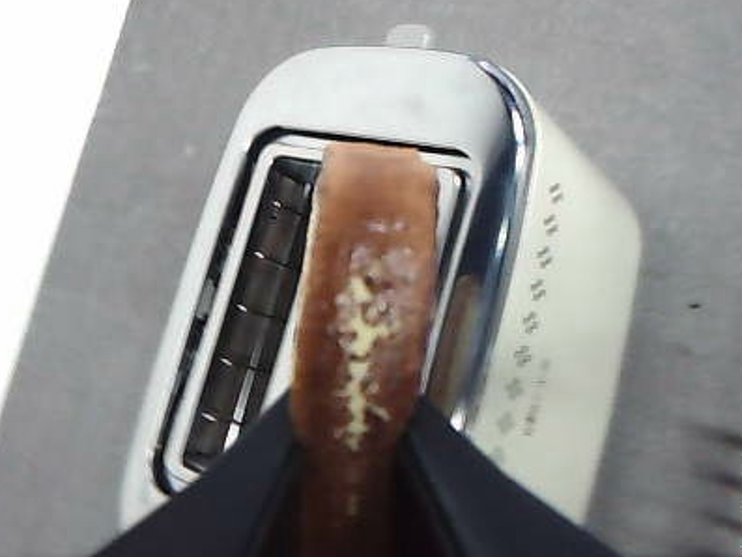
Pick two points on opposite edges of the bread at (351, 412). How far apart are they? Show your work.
Actual size ≈ 1.5 cm
Endpoints: (292, 406), (409, 418)
Apparent size = √((409 - 292)² + (418 - 406)²) = 118 px
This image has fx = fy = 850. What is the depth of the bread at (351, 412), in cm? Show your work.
Depth = focal length · actual size / apparent size = 850 · 1.5 / 118 = 10.8 cm
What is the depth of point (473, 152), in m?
0.33
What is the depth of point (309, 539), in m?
0.10
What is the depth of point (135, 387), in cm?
64.6
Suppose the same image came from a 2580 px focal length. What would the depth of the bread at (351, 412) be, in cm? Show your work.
Depth = focal length · actual size / apparent size = 2580 · 1.5 / 118 = 32.8 cm
